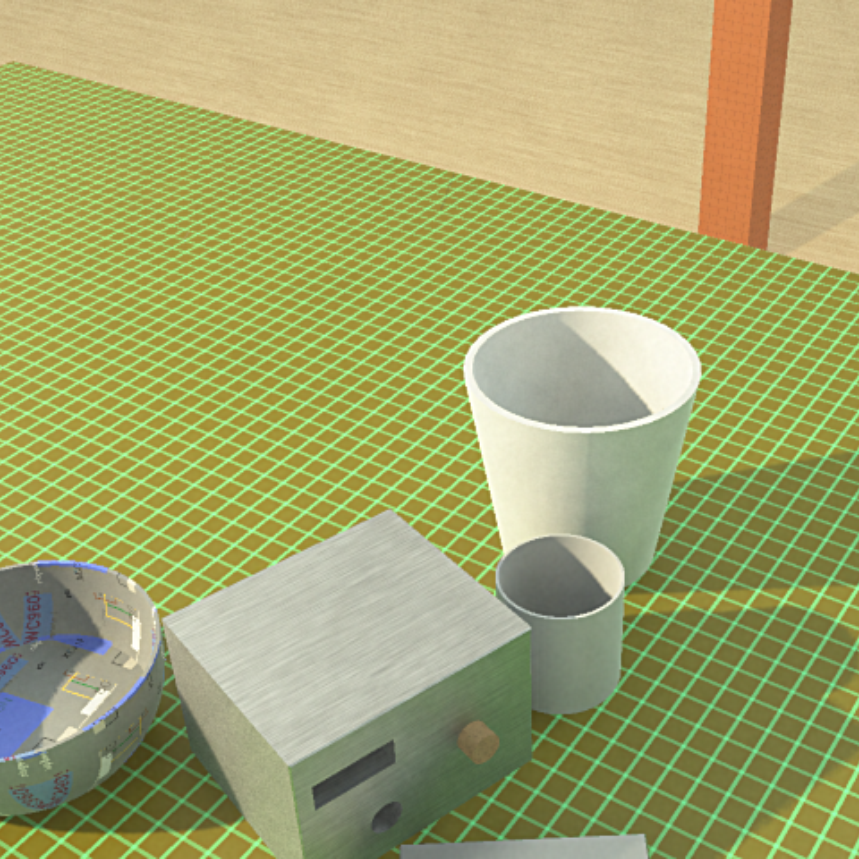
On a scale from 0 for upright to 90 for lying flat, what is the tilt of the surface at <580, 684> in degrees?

0°

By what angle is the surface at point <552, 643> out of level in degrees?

90°

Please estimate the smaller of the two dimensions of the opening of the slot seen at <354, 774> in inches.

0.4 inches

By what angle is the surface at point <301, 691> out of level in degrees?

0°

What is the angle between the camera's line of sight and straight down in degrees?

55°

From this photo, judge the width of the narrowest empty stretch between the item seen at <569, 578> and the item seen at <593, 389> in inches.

0.4 inches

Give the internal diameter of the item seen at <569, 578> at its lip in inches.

1.6 inches

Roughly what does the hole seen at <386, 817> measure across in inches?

0.4 inches

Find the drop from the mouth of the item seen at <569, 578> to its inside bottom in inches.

1.6 inches

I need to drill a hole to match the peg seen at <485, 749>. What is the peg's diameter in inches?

0.4 inches

